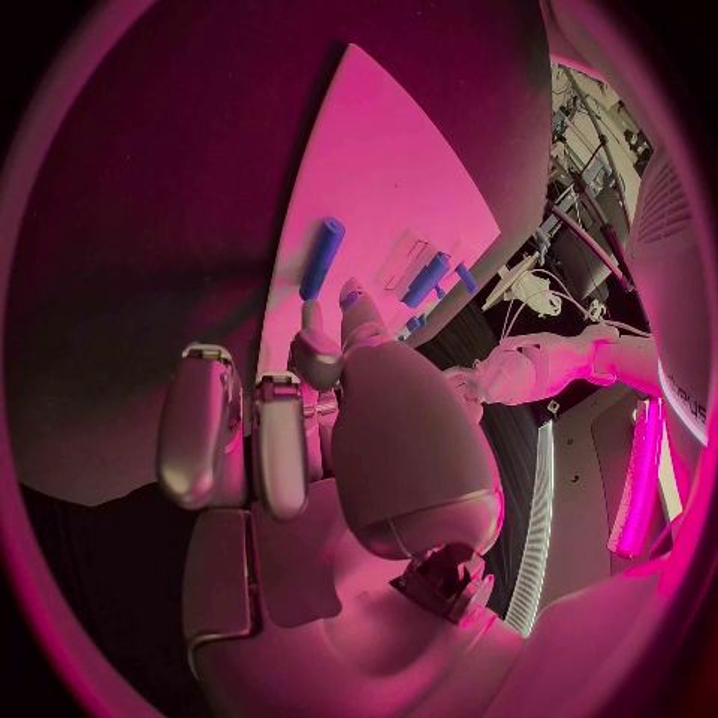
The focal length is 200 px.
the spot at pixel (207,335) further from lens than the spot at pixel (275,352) No.
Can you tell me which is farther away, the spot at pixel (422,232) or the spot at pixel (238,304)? spot at pixel (422,232)
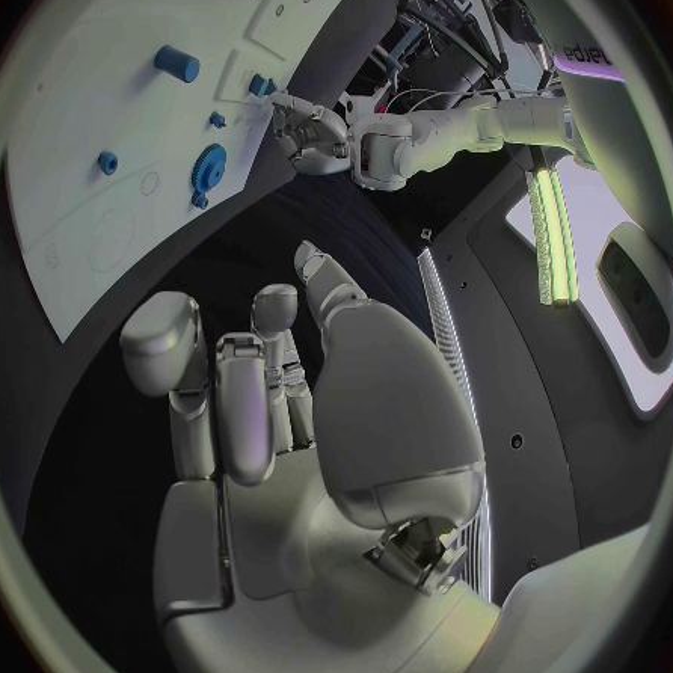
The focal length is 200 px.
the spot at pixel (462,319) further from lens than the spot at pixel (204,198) Yes.
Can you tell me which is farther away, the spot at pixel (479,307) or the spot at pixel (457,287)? spot at pixel (457,287)
